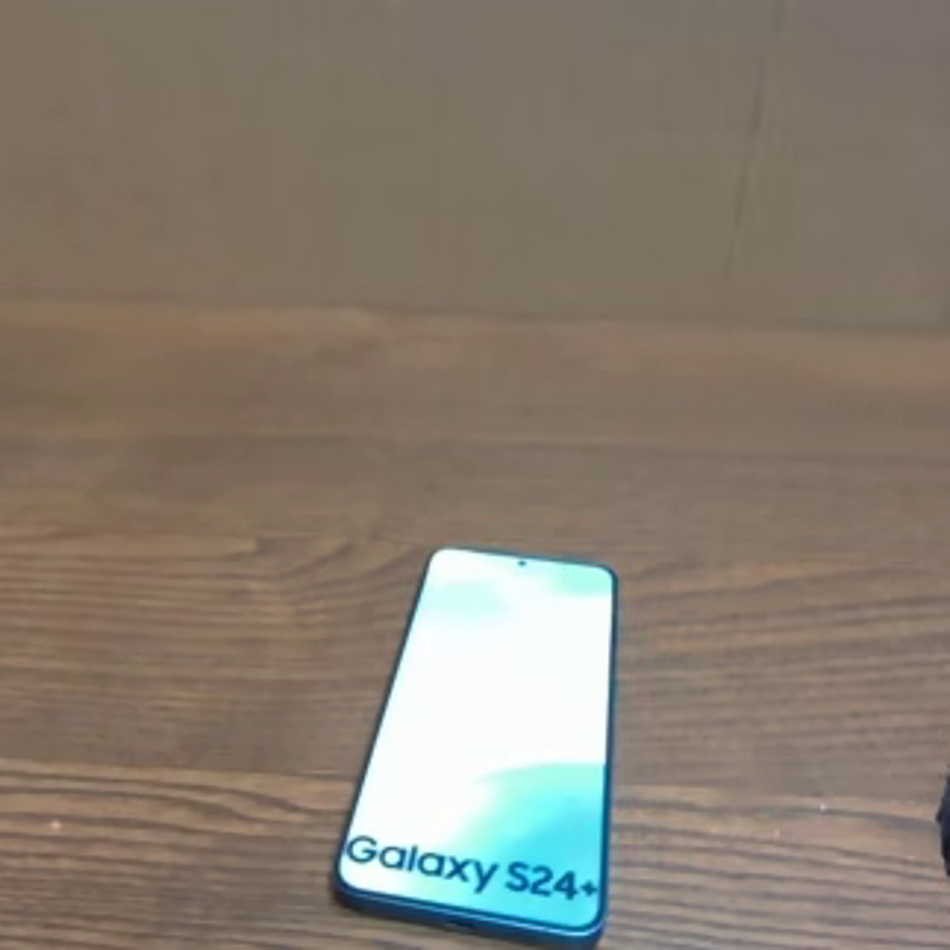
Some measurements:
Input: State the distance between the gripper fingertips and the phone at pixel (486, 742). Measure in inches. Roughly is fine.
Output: 9 inches
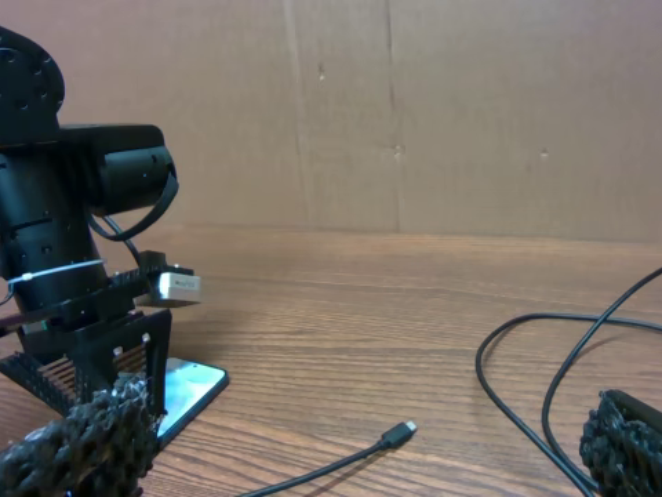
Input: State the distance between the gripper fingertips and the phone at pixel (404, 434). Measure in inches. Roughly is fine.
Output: 9 inches
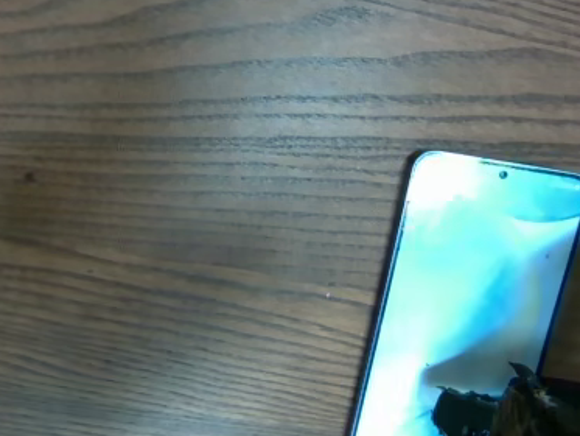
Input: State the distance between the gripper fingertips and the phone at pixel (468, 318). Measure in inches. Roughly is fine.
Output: 7 inches
